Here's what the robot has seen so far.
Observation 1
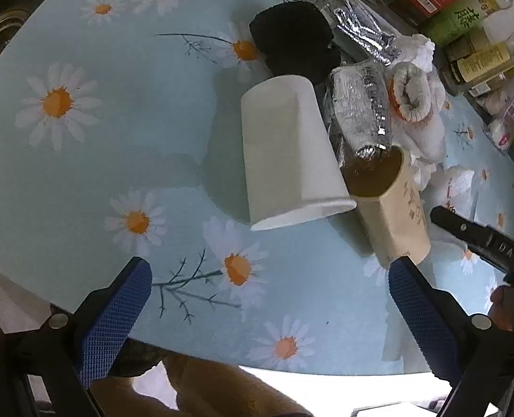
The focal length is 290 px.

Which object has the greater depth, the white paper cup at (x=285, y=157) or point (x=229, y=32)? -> Point (x=229, y=32)
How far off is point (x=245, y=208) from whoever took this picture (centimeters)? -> 21.0 cm
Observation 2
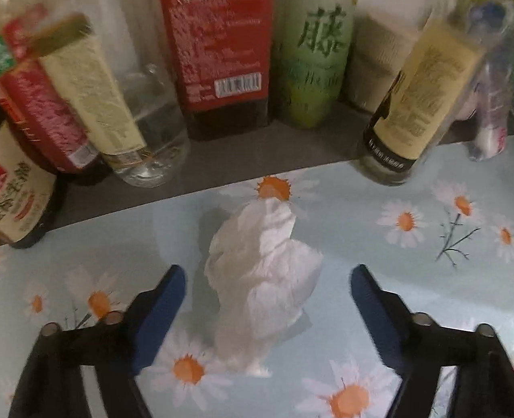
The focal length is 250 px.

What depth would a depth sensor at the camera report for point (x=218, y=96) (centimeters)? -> 15.2 cm
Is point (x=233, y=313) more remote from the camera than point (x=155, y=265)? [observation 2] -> Nope
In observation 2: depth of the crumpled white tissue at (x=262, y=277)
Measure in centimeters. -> 10.3 cm
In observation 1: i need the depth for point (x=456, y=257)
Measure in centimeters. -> 31.4 cm
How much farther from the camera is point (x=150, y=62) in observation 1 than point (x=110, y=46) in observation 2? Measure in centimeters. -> 11.3 cm
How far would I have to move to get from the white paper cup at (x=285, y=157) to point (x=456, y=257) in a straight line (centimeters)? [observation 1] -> 30.1 cm
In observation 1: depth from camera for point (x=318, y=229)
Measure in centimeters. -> 23.2 cm
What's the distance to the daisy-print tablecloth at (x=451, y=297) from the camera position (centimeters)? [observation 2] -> 13.9 cm
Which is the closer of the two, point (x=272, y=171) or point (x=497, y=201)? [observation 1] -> Point (x=272, y=171)
